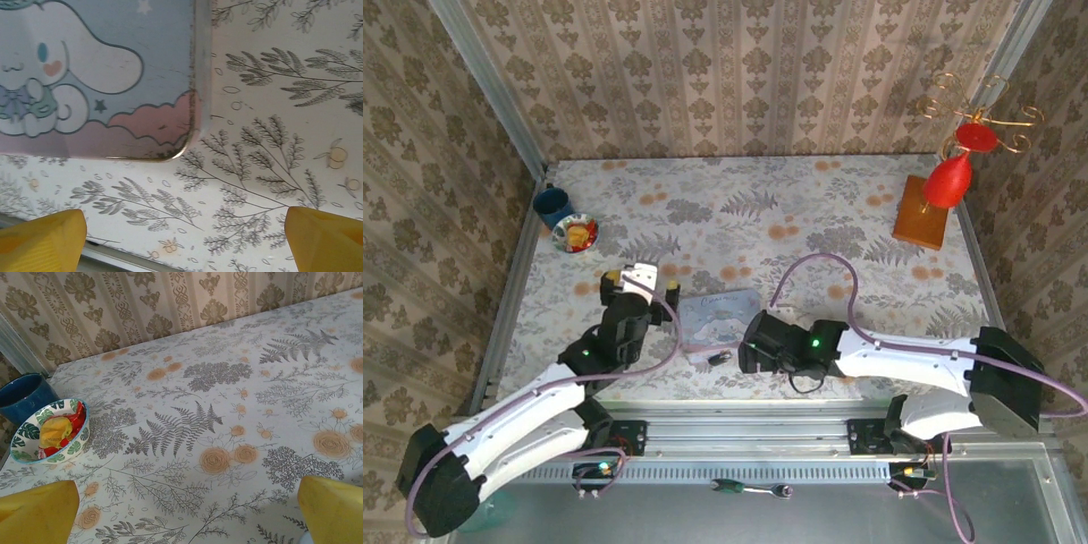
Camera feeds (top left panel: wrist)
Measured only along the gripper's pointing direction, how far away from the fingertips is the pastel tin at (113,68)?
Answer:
2.1 cm
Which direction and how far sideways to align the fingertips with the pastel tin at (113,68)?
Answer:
left by 2.9 cm
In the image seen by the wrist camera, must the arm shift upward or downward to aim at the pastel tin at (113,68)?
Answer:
up
